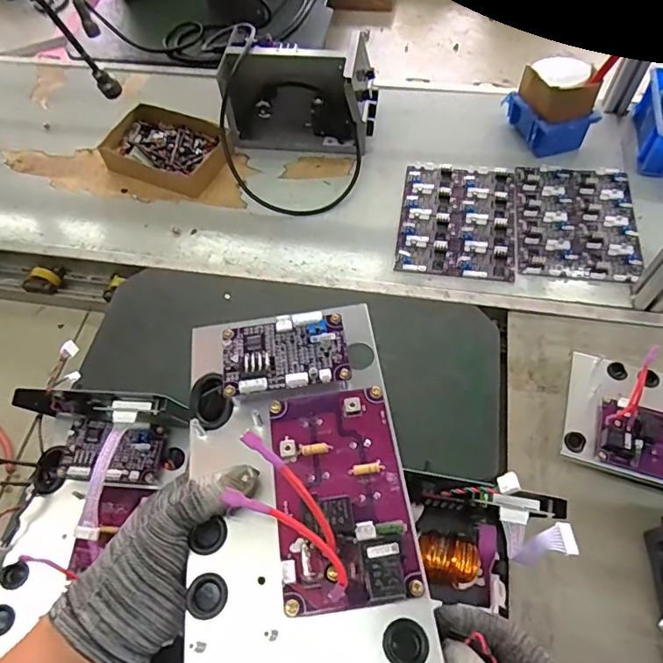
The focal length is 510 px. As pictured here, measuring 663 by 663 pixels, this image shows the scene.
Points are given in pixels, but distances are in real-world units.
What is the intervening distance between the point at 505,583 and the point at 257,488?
36.6 centimetres

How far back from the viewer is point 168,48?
114.6 centimetres

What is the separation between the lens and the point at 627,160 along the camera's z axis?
0.910m

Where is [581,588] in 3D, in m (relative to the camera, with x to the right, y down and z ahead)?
(0.282, 0.291, 0.575)

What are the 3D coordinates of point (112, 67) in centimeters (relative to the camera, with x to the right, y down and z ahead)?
(-48.8, -58.8, 113.4)

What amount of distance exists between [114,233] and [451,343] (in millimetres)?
596

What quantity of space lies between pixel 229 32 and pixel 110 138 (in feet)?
0.982

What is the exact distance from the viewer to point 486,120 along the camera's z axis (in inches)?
39.22

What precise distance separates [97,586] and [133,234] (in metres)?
0.683

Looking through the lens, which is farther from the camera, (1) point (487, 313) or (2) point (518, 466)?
(1) point (487, 313)

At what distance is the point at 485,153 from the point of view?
94.3 cm

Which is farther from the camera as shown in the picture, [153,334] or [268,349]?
[153,334]

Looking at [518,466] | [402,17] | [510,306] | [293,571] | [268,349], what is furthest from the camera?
[402,17]

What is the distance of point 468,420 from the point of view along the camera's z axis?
68.4 cm

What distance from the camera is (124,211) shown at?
91.0 cm

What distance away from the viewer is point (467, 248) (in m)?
0.815

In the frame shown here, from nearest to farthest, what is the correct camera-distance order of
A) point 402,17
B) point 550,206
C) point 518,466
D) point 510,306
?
point 518,466
point 510,306
point 550,206
point 402,17

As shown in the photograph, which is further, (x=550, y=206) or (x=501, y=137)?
(x=501, y=137)

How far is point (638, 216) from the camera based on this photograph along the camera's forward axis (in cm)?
83.8

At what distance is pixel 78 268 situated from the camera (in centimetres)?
88.3

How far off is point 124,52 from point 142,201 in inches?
20.64

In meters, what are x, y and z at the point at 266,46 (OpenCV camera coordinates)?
(-0.118, -0.513, 0.915)

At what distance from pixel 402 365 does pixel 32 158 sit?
83.2 centimetres
